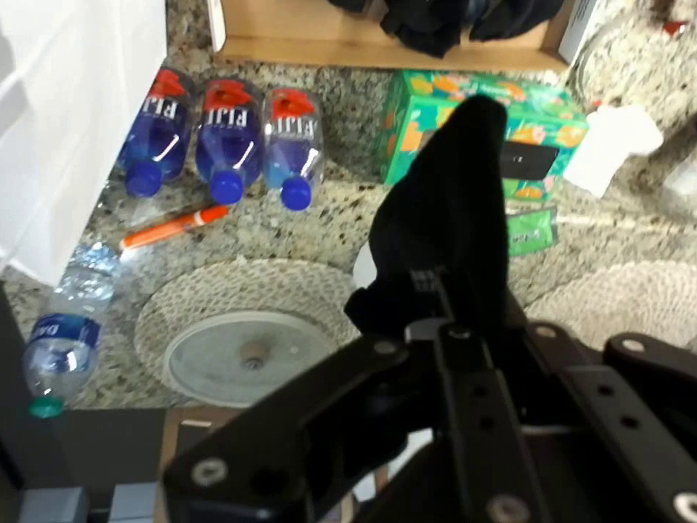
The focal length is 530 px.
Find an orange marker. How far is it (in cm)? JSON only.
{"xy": [173, 226], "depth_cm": 58.9}
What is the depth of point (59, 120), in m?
0.31
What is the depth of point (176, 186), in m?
0.57
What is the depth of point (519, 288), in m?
0.78
